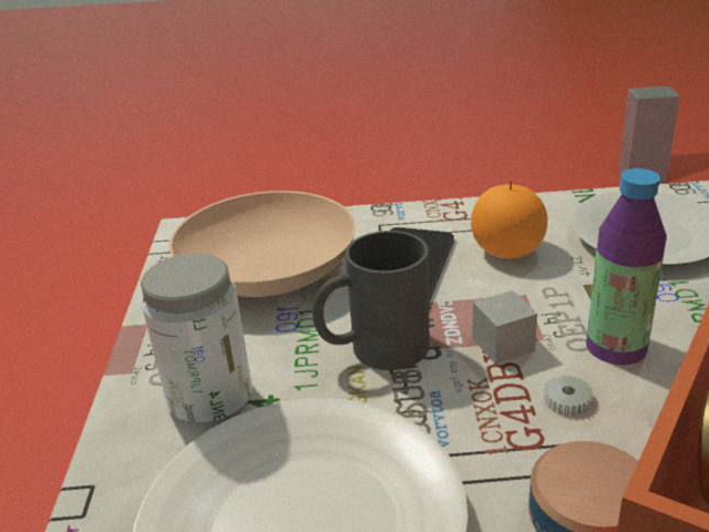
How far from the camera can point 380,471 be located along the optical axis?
58.4 centimetres

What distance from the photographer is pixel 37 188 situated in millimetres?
2549

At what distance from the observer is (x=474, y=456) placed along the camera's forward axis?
0.598 meters

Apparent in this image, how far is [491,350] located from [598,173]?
186.1cm

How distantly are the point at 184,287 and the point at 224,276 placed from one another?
31mm

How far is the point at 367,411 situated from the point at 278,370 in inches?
4.64

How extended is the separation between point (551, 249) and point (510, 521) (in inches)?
15.07

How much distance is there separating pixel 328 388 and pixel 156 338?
0.511 feet

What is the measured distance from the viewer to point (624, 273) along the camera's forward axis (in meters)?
0.630

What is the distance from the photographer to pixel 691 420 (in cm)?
45.8

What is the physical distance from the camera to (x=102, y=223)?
231.5cm

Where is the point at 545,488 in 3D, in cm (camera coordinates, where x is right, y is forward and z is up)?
(13.0, 52.1, -15.1)

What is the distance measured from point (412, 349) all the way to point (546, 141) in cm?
210.2

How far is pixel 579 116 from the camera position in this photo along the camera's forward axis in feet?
9.212

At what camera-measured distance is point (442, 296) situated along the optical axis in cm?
78.8

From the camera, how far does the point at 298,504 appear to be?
566 millimetres

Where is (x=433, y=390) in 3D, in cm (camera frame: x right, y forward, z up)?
(6.8, 66.6, -10.8)

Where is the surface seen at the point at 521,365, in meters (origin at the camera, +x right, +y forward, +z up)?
(0.149, 0.687, -0.089)
